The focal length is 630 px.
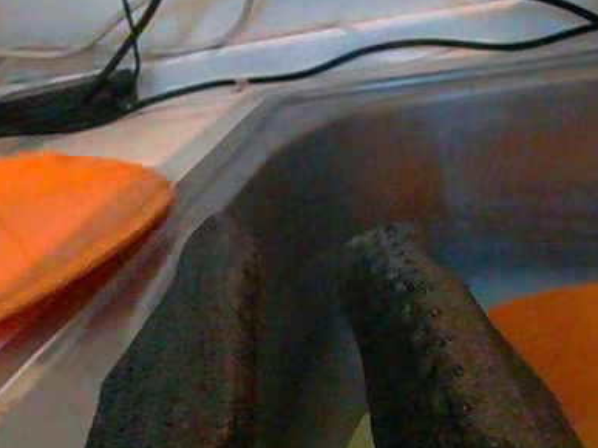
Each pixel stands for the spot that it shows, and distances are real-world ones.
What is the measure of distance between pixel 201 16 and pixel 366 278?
19.21 inches

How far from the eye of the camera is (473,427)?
0.205 ft

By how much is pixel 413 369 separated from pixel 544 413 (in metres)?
0.015

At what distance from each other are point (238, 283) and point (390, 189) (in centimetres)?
35.9

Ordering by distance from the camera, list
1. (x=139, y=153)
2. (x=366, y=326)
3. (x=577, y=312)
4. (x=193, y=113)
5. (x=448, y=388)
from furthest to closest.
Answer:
(x=193, y=113) > (x=139, y=153) > (x=577, y=312) > (x=366, y=326) > (x=448, y=388)

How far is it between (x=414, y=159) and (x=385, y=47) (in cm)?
12.1

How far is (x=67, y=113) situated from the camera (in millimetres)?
523

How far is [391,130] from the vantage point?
42.4 cm

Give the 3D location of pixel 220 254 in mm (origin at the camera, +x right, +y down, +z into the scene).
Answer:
(-11, 4, 87)

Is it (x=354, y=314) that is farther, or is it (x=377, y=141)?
(x=377, y=141)

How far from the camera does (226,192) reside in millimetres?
326

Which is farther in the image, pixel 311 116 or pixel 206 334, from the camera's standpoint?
pixel 311 116

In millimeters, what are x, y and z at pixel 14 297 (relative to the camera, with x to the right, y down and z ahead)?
(-99, 26, 211)

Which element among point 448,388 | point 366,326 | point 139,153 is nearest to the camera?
point 448,388

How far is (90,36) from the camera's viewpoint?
0.555 meters

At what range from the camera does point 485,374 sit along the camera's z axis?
0.067m

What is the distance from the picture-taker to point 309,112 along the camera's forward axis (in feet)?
1.407

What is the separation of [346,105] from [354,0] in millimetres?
123

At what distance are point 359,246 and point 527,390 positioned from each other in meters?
0.038

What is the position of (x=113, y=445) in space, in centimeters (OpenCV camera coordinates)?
(-1.8, 2.2, 6.0)

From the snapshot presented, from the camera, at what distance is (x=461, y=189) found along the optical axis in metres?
0.435

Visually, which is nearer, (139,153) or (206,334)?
(206,334)

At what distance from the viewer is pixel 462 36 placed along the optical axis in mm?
479
